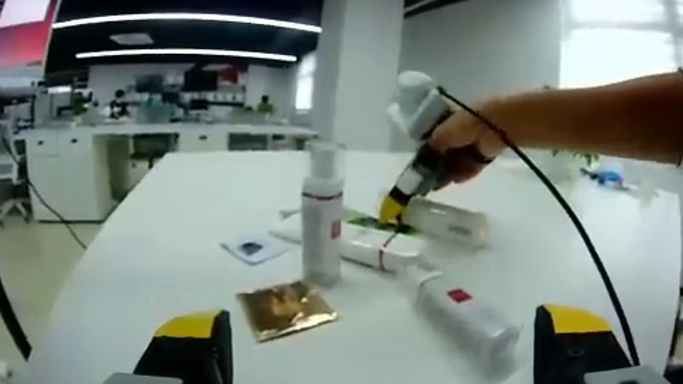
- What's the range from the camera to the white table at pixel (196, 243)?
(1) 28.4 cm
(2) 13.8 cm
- 1
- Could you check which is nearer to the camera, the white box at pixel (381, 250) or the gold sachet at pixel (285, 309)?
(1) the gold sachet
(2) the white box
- 1
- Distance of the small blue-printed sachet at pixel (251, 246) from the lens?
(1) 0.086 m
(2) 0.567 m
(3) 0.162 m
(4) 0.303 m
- 4
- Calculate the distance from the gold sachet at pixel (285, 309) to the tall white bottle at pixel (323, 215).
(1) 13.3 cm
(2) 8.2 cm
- 2
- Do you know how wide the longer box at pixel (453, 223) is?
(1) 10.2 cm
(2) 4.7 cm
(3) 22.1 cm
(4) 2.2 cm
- 2
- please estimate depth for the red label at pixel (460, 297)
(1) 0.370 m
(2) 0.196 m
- 2
